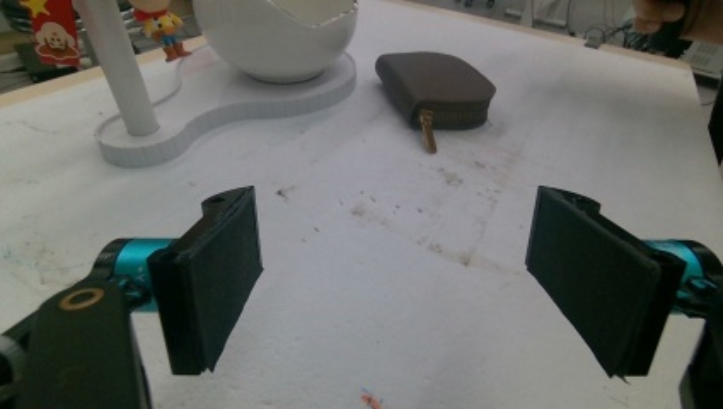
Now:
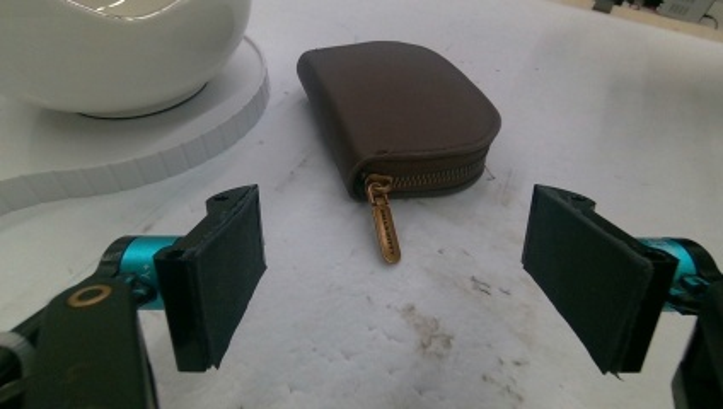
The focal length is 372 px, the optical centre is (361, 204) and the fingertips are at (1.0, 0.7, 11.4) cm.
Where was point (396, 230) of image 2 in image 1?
[434, 138]
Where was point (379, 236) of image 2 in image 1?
[425, 139]
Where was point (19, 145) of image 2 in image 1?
[218, 91]
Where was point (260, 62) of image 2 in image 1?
[352, 64]
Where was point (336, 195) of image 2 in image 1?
[400, 126]
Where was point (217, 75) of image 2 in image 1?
[329, 68]
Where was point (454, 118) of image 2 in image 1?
[469, 86]
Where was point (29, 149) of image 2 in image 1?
[222, 94]
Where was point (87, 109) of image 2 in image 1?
[261, 73]
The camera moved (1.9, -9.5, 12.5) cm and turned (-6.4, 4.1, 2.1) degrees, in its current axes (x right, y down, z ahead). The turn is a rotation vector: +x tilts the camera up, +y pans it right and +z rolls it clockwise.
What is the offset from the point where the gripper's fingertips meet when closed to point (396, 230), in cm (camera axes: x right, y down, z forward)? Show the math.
Same point in image 1: (434, 138)
Lens distortion: small
Corrected for the turn = (434, 138) rotated by (6.4, -4.1, -2.1) degrees = (405, 93)
Shift in y = 93 - 230 = -137 px
Pixels from centre = 93 - 204 = -111 px
Depth = (focal length * move down - pixels from centre * move ahead) / shift = (372 * (-9.5) - (-111) * 12.5) / (-137) = (-3534 - (-1387.5)) / (-137) = -2146.5 / (-137) = 15.7 cm
Right of the camera = (x - centre x) * depth / focal length = (396 - 361) * 15.7 / 372 = 1.5 cm
Down from the camera = (y - centre y) * depth / focal length = (230 - 204) * 15.7 / 372 = 1.1 cm
From the fingertips = (right, down, depth) - fingertips = (1.5, 1.1, 15.7) - (1.0, 0.7, 11.4) = (0.5, 0.4, 4.3) cm
Is that point where the fingertips would close? no
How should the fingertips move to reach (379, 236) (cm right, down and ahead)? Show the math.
Same point in image 1: (425, 139)
Lens distortion: small
Corrected for the turn = (425, 139) rotated by (6.4, -4.1, -2.1) degrees = (396, 94)
Shift in y = 94 - 236 = -142 px
Pixels from centre = 94 - 204 = -110 px
Depth = (focal length * move down - pixels from centre * move ahead) / shift = (372 * (-9.5) - (-110) * 12.5) / (-142) = (-3534 - (-1375)) / (-142) = -2159 / (-142) = 15.2 cm
Right of the camera = (x - centre x) * depth / focal length = (379 - 361) * 15.2 / 372 = 0.7 cm
Down from the camera = (y - centre y) * depth / focal length = (236 - 204) * 15.2 / 372 = 1.3 cm
From the fingertips = (right, down, depth) - fingertips = (0.7, 1.3, 15.2) - (1.0, 0.7, 11.4) = (-0.3, 0.6, 3.8) cm
Is that point where the fingertips would close? no
